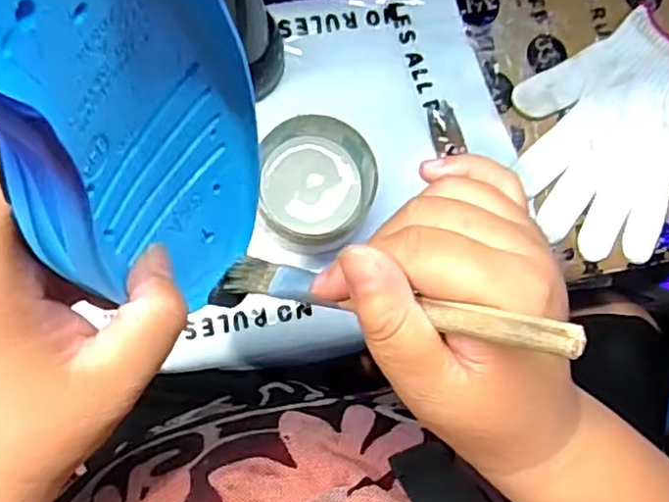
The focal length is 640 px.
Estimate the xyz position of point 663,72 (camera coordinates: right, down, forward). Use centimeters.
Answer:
(26.1, -13.9, 51.8)

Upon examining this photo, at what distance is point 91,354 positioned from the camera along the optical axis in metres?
0.220

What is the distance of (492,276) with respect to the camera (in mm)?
208

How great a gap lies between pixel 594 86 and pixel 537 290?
362 millimetres

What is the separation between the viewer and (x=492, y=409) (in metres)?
0.220

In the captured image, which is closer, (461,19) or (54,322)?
(54,322)

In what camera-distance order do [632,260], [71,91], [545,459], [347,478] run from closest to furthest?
[71,91] → [545,459] → [347,478] → [632,260]

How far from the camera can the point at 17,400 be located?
20.8 cm

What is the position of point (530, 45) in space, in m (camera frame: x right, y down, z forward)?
(0.155, -0.159, 0.523)

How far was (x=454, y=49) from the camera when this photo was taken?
0.511 m

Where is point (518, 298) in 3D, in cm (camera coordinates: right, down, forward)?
(6.0, 1.6, 20.7)

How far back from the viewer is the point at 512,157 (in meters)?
0.501

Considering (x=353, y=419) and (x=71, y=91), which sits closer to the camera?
(x=71, y=91)

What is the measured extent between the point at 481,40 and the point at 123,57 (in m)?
0.389

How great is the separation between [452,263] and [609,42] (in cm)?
39.6

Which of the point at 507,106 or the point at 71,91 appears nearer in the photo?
the point at 71,91

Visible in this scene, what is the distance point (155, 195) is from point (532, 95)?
0.365 m

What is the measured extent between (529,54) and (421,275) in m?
0.370

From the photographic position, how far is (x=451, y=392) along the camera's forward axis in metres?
0.219

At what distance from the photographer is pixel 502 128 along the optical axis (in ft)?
1.659

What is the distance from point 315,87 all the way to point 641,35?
26.1 centimetres

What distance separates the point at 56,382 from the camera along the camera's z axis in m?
0.212

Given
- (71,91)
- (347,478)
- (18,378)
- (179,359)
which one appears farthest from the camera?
(179,359)
